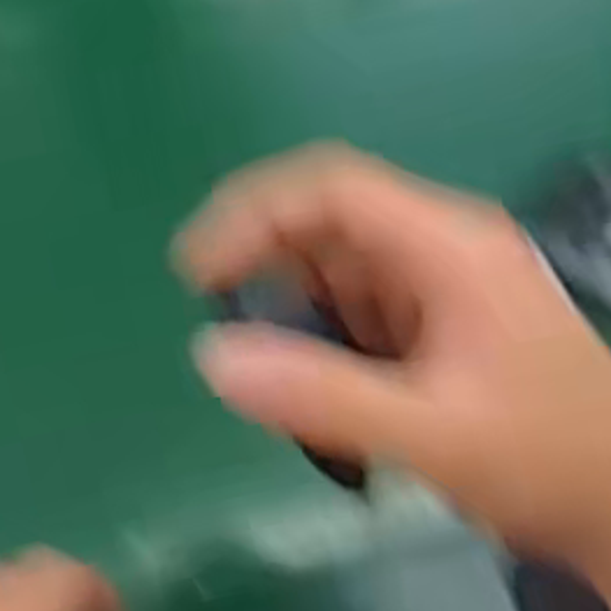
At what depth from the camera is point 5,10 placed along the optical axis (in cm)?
82.7

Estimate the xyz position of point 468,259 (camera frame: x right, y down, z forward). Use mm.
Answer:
(40, -11, 331)

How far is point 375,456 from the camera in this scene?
1.099 ft

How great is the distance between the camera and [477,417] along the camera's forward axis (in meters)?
0.331

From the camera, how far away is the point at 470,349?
1.084 ft

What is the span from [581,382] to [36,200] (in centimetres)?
59.2

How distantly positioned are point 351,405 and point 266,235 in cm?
5.1

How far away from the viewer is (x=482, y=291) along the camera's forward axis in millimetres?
330

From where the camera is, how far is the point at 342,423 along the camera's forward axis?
0.331 m

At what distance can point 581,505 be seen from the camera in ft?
1.098

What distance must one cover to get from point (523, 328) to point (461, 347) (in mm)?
16

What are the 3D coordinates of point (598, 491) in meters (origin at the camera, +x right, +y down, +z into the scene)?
(0.072, 0.046, 0.333)

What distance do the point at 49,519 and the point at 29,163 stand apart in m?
0.239

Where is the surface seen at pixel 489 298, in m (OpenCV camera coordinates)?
(0.045, -0.002, 0.330)

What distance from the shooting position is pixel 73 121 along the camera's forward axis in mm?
857

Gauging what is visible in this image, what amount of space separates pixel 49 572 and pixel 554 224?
30.5 cm

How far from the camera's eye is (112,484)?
0.878m
